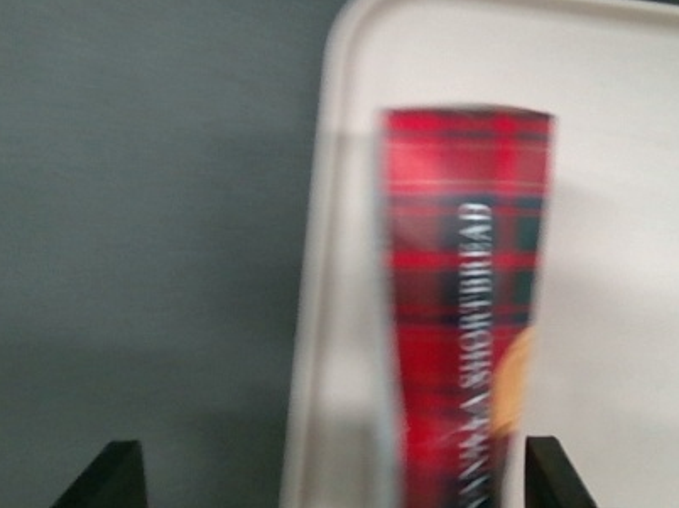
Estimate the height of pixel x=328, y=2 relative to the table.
About 0 mm
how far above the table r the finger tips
About 90 mm
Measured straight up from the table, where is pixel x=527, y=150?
About 110 mm
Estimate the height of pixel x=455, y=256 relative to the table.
About 113 mm
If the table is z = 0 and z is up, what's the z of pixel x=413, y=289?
About 110 mm
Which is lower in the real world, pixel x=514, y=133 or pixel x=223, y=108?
Pixel x=223, y=108
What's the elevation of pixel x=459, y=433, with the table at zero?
About 110 mm
